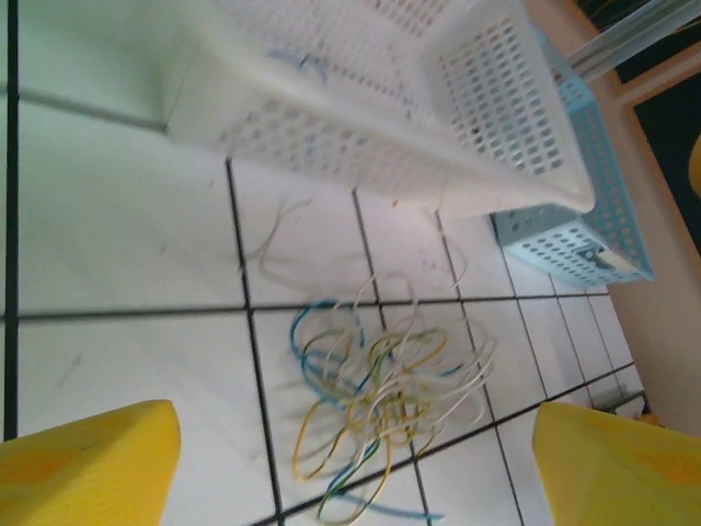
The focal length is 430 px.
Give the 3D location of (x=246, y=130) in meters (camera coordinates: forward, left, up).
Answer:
(0.203, 0.048, 0.063)

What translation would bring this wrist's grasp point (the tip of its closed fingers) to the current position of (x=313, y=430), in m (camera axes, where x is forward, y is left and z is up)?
(0.135, 0.020, -0.053)

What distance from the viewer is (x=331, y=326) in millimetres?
261

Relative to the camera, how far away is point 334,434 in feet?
0.776

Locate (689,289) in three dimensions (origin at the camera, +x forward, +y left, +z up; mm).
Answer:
(616, -490, -35)

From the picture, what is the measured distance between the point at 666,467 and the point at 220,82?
174 mm

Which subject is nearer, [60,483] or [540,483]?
[60,483]

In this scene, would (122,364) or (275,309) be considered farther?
(275,309)

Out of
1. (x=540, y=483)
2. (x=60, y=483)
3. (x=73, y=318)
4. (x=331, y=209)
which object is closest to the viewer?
(x=60, y=483)

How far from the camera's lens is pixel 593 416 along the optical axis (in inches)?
3.23

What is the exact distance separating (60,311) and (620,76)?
2.714ft

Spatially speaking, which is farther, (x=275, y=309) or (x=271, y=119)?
(x=275, y=309)

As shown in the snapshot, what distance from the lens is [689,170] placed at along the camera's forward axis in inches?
24.56

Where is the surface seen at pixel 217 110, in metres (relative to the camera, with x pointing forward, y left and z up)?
(0.185, 0.056, 0.067)

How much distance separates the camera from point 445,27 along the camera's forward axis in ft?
1.426

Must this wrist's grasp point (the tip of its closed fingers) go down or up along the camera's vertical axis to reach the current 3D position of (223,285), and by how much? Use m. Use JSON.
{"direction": "up", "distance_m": 0.024}

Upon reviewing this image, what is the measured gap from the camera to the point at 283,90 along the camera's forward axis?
0.147 m

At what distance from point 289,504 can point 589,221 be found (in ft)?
1.720

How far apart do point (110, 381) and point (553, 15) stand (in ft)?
2.370

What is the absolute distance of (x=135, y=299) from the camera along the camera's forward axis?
0.626 feet

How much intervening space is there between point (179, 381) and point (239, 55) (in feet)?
0.449

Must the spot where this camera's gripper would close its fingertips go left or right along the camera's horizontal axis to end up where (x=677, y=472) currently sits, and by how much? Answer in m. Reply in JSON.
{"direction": "right", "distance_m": 0.052}

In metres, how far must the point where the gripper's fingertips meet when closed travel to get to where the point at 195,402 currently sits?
0.125

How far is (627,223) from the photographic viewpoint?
53.0 cm

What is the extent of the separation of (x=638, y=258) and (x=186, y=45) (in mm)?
534

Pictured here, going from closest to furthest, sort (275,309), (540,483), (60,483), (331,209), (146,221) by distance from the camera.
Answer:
(60,483)
(146,221)
(275,309)
(331,209)
(540,483)

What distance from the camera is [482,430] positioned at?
12.77 inches
